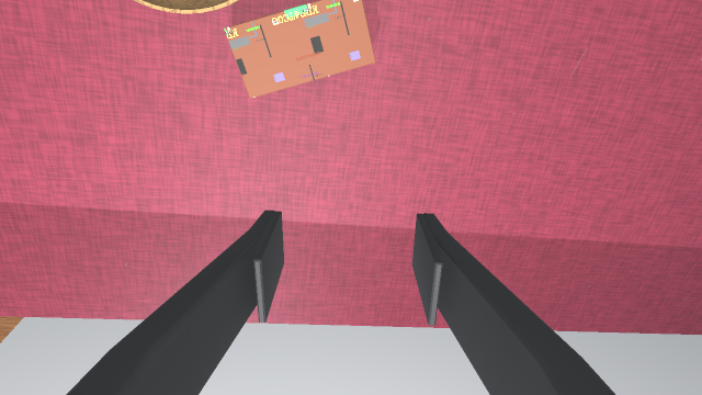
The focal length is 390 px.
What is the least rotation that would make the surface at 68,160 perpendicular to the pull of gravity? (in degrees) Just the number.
0
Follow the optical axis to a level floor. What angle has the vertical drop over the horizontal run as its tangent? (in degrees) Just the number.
63
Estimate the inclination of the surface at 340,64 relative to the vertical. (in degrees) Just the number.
90
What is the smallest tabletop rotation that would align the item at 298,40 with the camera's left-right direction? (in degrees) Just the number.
15
